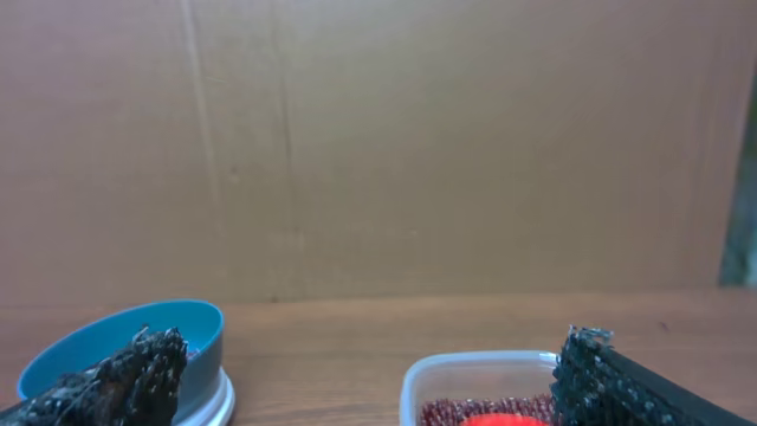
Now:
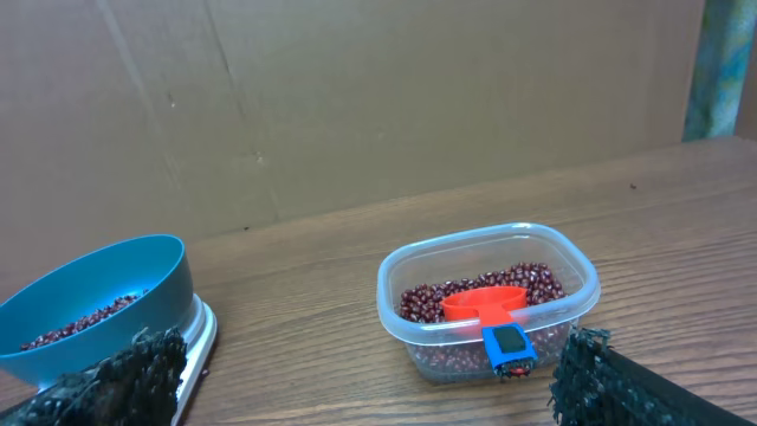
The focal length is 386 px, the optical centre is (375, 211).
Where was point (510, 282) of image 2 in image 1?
[532, 412]
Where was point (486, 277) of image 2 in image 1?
[508, 402]
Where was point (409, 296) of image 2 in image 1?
[429, 408]
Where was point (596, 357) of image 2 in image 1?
on the gripper
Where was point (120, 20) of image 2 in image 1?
[207, 104]
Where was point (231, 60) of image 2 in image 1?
[293, 149]
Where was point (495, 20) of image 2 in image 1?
[536, 148]
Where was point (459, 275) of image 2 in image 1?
[481, 394]
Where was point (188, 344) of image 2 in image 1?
[206, 420]
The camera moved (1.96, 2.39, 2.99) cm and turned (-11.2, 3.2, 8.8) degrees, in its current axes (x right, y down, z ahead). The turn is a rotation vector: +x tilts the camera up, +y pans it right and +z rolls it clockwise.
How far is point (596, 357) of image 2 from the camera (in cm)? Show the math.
Match in image 1: it moves with the camera, so can't triangulate
Depth by eye: about 8.1 cm
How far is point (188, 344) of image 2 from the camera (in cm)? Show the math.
Match in image 1: (206, 420)
Lens distortion: small
With the camera's turn undone = (206, 420) rotated by (11.2, -3.2, -8.8) degrees = (222, 357)
Disparity in x = 222 - 188 = 34 px
Pixels from centre = 222 - 375 = -153 px
Depth = (focal length * move right - pixels from centre * move ahead) / disparity = (386 * 1.96 - (-153) * 2.99) / 34 = (756.56 - (-457.47)) / 34 = 1214.03 / 34 = 35.7 cm
